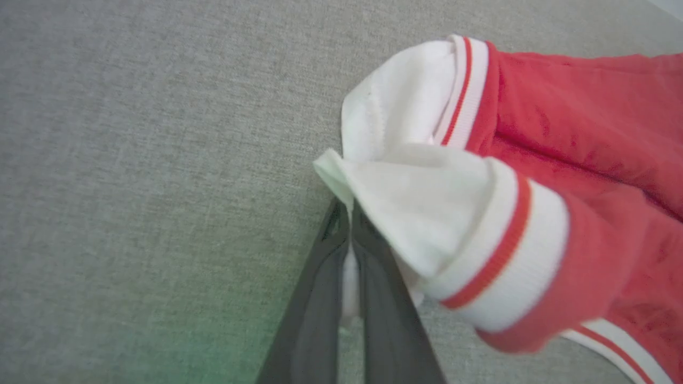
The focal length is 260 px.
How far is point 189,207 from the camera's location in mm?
94

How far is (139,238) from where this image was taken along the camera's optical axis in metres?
0.088

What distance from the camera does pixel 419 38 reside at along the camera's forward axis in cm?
13.7

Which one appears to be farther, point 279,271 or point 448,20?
point 448,20

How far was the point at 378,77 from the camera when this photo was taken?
0.108 meters

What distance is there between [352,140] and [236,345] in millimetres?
87

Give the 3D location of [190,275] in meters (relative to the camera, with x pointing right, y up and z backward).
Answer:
(-0.052, -0.032, -0.089)

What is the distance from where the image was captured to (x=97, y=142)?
0.093 metres

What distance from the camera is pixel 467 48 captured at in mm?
106

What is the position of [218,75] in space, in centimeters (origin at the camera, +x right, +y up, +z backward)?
(-5.1, 4.5, -10.8)

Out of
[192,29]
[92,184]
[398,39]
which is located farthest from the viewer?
[398,39]

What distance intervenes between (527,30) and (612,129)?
0.084 meters

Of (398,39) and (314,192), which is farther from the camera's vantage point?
(398,39)

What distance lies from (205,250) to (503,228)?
0.092 metres

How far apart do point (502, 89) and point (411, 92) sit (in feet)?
0.147

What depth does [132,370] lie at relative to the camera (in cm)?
8.0

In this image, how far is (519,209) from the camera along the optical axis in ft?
0.189

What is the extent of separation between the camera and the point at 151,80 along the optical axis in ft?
0.336

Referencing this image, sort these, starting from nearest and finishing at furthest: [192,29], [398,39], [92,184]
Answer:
1. [92,184]
2. [192,29]
3. [398,39]

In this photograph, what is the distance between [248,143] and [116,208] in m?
0.051

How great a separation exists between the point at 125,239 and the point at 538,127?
17.2 centimetres

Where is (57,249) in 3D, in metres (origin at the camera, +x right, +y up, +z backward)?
(-0.095, -0.022, -0.083)

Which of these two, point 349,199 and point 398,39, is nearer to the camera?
point 349,199
